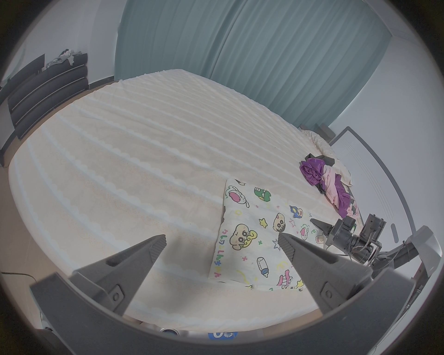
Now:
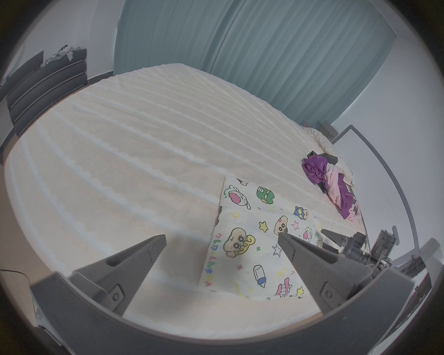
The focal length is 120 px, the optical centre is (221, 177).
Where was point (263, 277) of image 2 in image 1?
[266, 268]
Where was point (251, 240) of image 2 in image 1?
[254, 234]
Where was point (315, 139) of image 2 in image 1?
[313, 142]
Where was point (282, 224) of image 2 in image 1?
[281, 221]
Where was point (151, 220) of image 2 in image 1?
[164, 219]
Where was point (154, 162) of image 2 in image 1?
[163, 166]
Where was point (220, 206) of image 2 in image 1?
[224, 205]
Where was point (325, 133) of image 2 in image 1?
[323, 136]
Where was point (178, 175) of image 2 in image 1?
[187, 179]
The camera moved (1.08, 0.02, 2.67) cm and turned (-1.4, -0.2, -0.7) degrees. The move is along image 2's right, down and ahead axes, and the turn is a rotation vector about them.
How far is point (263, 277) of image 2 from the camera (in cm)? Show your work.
In image 1: (266, 268)
Lens distortion: too large to triangulate
Depth by eye ≈ 14.2 cm
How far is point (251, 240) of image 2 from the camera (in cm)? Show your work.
In image 1: (254, 234)
Lens distortion: too large to triangulate
Depth by eye ≈ 16.9 cm
